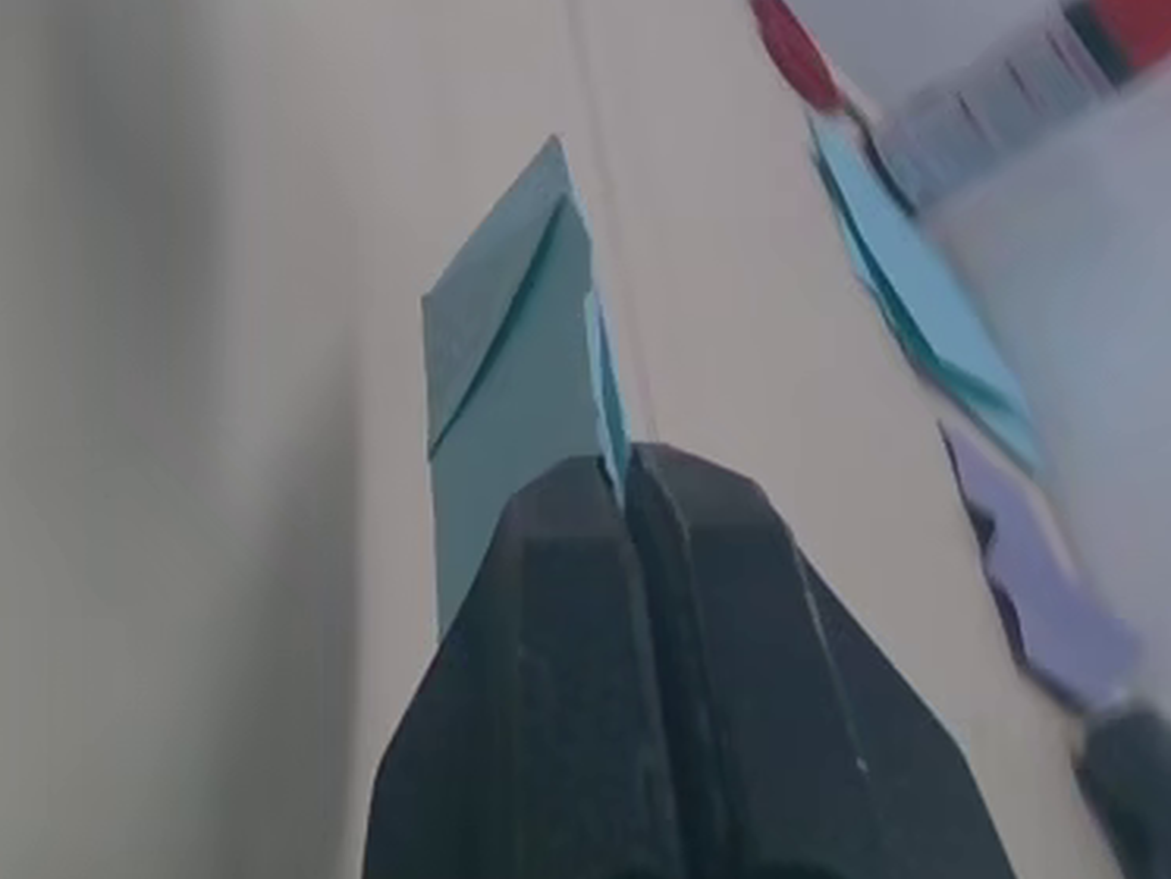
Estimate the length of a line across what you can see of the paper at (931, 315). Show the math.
Real span ≈ 21.9 cm
Endpoints: (812, 122), (1020, 459)
Span in the image = √((1020 - 812)² + (459 - 122)²) = 396 px
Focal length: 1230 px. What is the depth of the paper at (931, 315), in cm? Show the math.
Depth = focal length · real span / span in the image = 1230 · 21.9 / 396 = 68.0 cm
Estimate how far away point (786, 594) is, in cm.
7.3
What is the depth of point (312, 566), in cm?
20.8
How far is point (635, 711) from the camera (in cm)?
6.5
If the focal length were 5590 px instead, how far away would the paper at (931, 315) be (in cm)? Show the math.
Depth = focal length · real span / span in the image = 5590 · 21.9 / 396 = 309.1 cm
